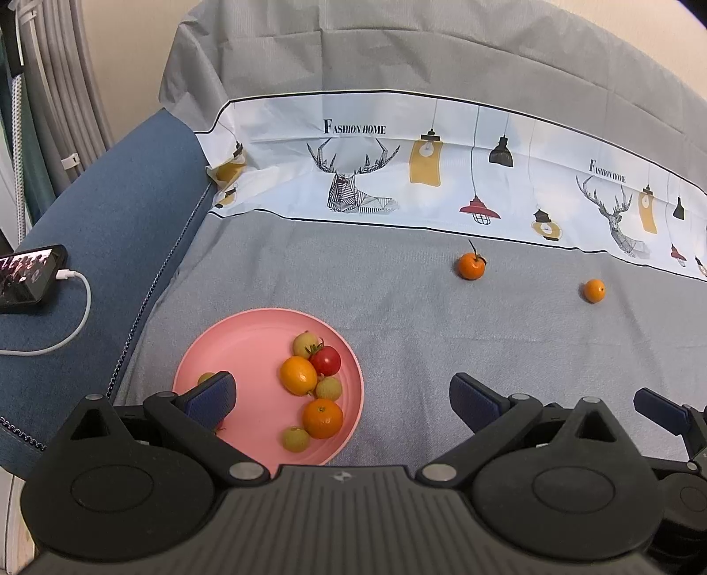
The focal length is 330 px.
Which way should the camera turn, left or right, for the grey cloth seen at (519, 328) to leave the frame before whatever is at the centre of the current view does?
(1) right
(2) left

2

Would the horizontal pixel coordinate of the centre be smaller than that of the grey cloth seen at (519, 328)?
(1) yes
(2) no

1

